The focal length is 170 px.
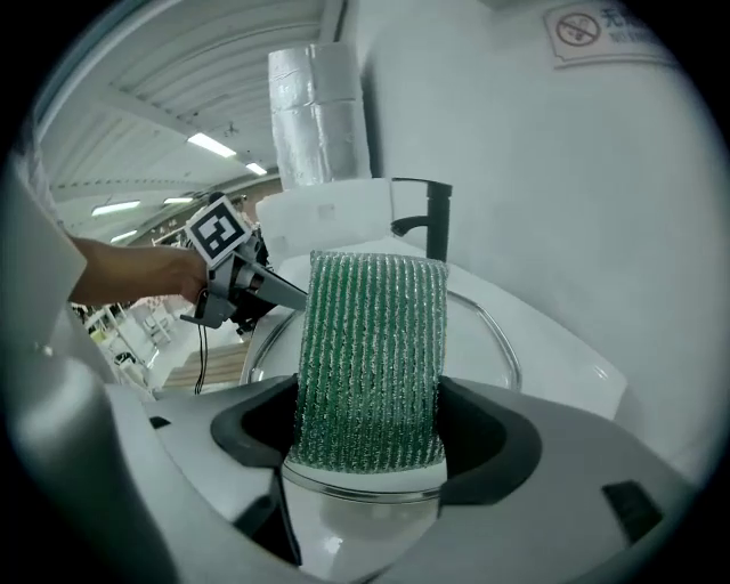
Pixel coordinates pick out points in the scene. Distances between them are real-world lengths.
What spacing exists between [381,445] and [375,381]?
31 millimetres

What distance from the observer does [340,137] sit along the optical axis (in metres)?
0.526

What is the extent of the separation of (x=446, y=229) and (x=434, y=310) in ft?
0.825

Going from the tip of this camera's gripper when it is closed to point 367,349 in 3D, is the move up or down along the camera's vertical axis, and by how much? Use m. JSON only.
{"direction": "up", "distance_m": 0.026}

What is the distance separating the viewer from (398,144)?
1.551ft

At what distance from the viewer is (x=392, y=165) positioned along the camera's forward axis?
55.3 centimetres

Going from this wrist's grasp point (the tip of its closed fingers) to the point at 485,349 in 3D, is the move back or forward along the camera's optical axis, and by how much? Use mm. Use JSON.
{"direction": "forward", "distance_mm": 71}

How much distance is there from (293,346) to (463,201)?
0.416 meters

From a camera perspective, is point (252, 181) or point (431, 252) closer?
point (431, 252)

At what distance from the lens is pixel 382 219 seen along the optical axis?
0.649m

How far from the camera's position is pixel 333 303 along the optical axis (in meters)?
0.084

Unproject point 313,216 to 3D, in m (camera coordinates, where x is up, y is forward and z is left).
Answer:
(0.277, 0.579, 0.199)

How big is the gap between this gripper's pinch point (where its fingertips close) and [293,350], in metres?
0.136

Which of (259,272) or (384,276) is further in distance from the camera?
(259,272)

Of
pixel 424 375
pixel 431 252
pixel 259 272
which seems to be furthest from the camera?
pixel 431 252

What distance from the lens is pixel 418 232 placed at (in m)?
0.517

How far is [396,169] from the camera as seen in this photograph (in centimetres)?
53.9

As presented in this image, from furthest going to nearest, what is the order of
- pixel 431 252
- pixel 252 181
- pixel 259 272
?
pixel 252 181 → pixel 431 252 → pixel 259 272

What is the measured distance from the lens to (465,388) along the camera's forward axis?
60 mm

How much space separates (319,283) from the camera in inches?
3.43

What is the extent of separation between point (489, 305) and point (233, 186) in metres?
5.456

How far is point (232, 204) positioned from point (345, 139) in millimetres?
616

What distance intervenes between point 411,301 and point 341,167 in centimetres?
71.4

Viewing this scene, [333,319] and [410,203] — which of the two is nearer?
[333,319]

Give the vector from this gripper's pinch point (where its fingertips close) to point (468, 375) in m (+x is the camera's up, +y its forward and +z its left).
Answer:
(-0.035, 0.049, -0.113)

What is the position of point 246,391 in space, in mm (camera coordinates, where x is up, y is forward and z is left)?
(-40, 55, 48)

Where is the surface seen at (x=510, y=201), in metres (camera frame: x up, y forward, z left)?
(0.151, 0.216, -0.236)
